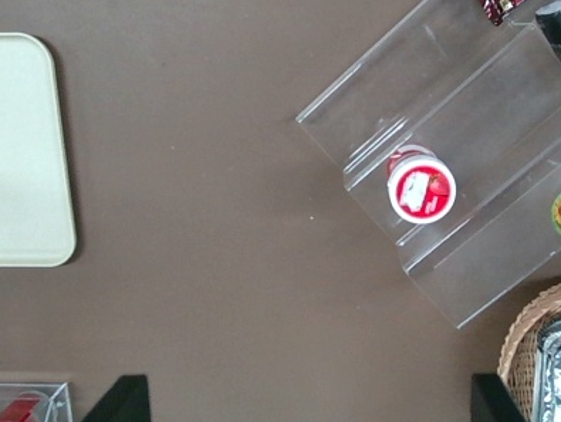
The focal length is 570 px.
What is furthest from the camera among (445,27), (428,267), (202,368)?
(202,368)

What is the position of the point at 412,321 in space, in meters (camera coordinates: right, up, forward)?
(0.155, -0.130, 0.654)

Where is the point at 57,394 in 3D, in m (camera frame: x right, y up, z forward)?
(-0.267, -0.221, 0.738)

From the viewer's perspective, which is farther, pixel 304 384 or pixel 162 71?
pixel 304 384

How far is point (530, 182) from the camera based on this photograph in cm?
57.4

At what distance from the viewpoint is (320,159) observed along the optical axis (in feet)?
2.014

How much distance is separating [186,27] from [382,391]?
474 millimetres

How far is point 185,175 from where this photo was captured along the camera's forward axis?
639mm

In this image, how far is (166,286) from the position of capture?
684 mm

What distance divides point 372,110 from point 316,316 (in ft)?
0.821

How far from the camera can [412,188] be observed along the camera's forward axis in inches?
15.97

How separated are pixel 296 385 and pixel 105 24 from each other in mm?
462

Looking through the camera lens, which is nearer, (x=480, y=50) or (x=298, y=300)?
(x=480, y=50)

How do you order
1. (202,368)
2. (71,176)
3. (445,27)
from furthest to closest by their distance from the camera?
(202,368) > (71,176) > (445,27)

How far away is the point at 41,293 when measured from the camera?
708 millimetres

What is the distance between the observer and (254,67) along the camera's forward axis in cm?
59.3

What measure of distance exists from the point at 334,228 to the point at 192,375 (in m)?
0.259

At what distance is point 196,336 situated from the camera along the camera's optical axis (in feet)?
2.292

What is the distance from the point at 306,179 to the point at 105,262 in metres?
0.254

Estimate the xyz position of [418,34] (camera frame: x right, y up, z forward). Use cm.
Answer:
(13.9, 17.9, 55.3)

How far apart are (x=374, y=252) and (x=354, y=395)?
0.188 meters

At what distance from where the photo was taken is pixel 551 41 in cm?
43.2

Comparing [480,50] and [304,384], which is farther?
[304,384]
